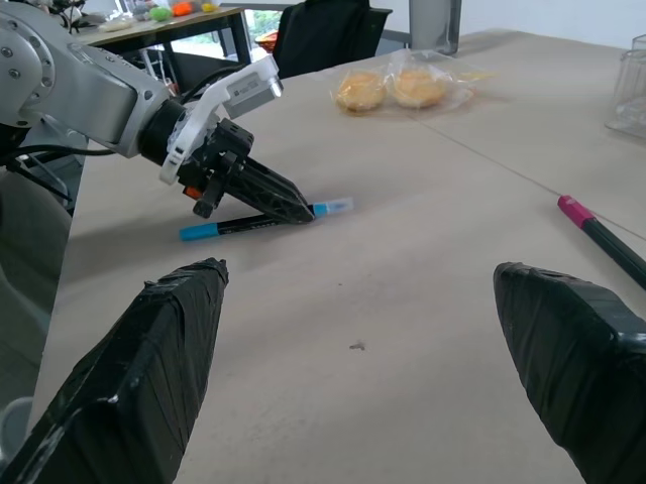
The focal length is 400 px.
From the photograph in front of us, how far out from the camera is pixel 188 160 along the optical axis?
10.42 inches

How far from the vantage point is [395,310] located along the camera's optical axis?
23.7 centimetres

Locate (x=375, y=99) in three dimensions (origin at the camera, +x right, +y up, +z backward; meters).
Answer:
(0.070, 0.174, -0.482)

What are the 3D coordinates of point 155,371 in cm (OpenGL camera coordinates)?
(-2.5, -2.0, -6.2)

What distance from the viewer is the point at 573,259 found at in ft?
0.814

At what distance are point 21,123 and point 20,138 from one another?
0.027 meters

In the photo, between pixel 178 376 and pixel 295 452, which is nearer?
pixel 178 376

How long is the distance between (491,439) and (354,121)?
0.393 meters

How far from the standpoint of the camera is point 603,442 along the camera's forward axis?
63 millimetres

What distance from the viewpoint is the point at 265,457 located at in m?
0.180

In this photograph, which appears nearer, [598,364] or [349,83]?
[598,364]

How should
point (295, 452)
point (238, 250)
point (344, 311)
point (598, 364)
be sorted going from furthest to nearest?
point (238, 250) → point (344, 311) → point (295, 452) → point (598, 364)

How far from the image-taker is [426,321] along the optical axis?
0.227m

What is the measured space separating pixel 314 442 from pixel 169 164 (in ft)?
0.619

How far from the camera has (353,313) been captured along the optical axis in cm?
24.0

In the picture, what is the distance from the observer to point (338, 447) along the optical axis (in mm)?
178

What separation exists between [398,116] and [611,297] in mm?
439

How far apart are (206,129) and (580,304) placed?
0.249 metres

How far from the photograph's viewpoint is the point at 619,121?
14.73 inches

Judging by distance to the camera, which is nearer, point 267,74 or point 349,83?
point 267,74

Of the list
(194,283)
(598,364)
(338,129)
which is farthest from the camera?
(338,129)

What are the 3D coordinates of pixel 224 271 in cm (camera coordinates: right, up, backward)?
(-2.4, -0.8, -10.3)

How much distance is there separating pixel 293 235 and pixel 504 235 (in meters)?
0.154
